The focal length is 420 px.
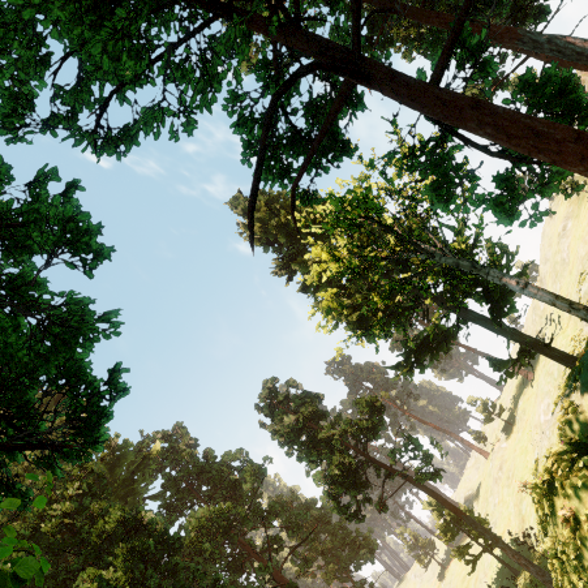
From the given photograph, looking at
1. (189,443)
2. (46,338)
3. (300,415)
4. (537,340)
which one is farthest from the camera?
(189,443)

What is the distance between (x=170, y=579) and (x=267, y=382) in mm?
15146

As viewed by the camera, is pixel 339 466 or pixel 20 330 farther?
pixel 339 466

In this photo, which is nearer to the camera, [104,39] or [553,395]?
[104,39]

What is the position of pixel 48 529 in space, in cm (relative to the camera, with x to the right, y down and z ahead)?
(-1360, 1333, 2354)

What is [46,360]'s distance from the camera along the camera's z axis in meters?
9.06

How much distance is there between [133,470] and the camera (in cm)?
3728

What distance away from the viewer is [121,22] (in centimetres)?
876

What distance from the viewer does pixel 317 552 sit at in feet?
136

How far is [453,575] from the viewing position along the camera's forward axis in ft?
170

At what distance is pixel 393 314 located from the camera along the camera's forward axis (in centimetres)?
2563

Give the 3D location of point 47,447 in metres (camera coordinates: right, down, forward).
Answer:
(-5.46, 3.50, 9.59)

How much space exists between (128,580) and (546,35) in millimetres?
29755

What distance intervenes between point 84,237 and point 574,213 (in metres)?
52.1

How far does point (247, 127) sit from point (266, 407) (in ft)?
85.3

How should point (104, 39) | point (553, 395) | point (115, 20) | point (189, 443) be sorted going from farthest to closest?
point (189, 443), point (553, 395), point (115, 20), point (104, 39)

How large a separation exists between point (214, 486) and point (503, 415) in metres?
46.3

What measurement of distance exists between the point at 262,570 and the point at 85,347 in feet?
91.9

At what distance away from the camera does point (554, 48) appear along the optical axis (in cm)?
1534

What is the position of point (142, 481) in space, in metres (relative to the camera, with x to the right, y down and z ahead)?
(-13.73, 17.44, 38.29)

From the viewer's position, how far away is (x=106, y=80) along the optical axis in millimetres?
13273

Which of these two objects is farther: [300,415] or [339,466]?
[300,415]

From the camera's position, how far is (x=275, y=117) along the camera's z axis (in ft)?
42.5
